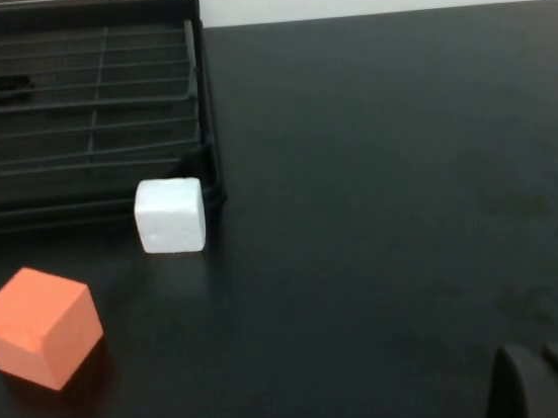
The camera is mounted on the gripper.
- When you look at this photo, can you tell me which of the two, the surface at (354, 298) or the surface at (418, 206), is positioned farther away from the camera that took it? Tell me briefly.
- I think the surface at (418, 206).
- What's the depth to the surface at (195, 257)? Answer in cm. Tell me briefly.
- The camera is 37.3 cm from the surface at (195, 257).
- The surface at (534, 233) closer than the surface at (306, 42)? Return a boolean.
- true
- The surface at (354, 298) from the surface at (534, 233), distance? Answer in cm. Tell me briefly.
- 13.0 cm
